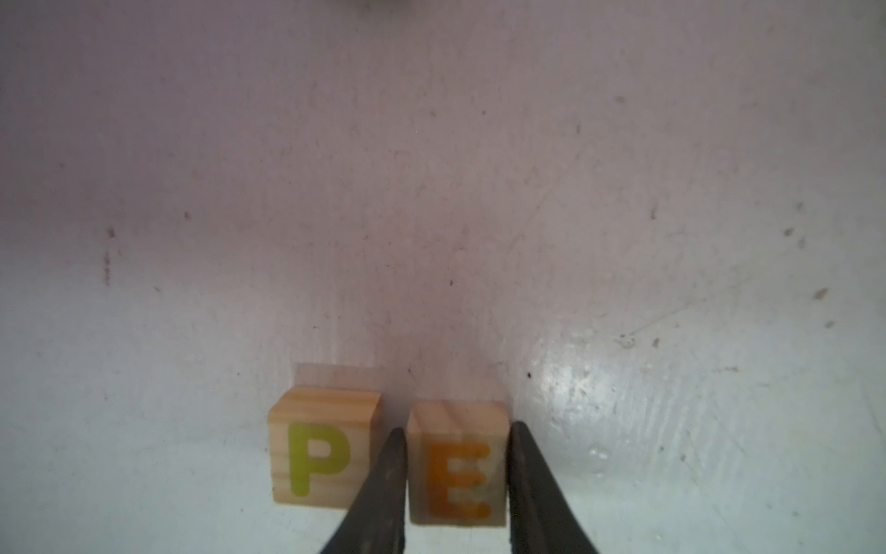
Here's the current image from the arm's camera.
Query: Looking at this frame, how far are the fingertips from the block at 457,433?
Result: 1.2 cm
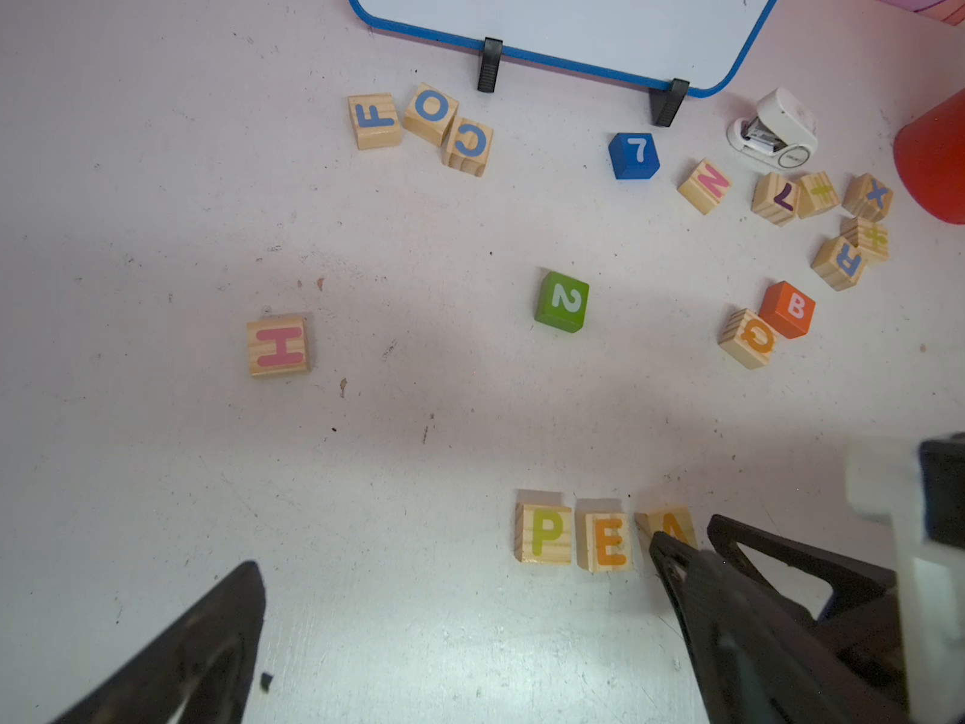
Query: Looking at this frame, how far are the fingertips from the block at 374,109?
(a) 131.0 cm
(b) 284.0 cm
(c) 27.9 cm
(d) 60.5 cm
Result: c
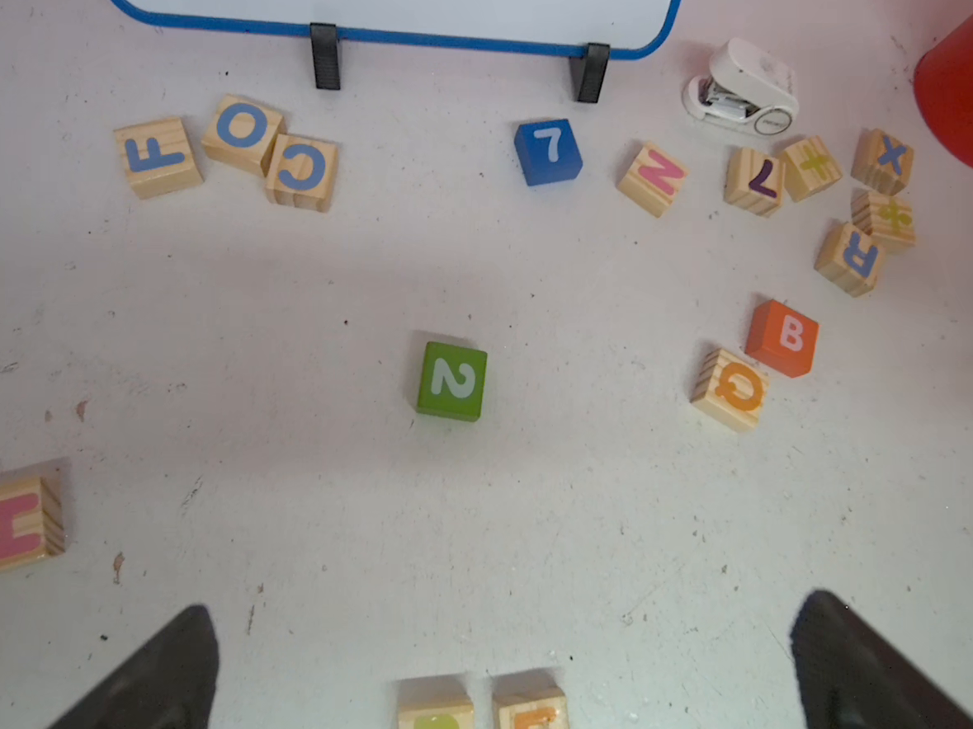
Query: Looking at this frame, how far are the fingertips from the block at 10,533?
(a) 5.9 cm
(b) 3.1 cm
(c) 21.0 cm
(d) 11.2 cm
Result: c
